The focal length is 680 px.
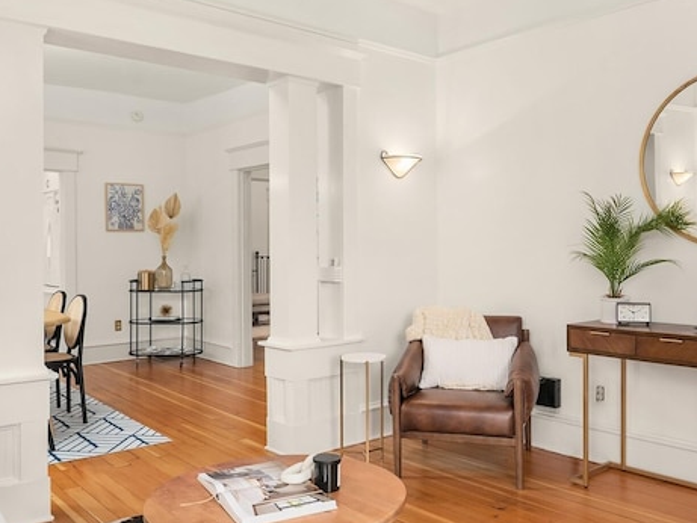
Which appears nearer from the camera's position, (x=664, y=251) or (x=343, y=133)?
(x=664, y=251)

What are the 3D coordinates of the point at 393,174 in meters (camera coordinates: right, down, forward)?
(0.31, -0.60, 4.67)

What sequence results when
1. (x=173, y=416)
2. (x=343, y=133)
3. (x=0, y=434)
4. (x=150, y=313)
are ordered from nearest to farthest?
(x=0, y=434)
(x=343, y=133)
(x=173, y=416)
(x=150, y=313)

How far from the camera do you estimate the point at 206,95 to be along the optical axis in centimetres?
747

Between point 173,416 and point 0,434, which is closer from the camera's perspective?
point 0,434

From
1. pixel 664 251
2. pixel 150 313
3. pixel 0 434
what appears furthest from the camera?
pixel 150 313

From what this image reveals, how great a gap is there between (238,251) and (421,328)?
132 inches

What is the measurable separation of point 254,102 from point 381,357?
3.53 meters

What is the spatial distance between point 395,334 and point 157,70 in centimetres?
353

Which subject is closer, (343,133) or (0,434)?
(0,434)

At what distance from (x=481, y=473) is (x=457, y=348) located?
731mm

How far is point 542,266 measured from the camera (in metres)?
4.35

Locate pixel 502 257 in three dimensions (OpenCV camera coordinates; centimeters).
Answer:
(104, -3, 457)

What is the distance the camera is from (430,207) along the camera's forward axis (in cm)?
493

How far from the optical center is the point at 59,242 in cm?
789

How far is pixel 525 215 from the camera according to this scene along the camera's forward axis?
14.6 feet

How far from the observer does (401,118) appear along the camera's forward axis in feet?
15.6

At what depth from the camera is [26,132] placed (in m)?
3.22

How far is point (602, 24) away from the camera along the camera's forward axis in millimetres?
4004

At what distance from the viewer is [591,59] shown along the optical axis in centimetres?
407

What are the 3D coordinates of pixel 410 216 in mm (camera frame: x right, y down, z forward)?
(439, -315, 4804)

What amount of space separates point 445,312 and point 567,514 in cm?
154

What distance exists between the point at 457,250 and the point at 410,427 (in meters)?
1.56
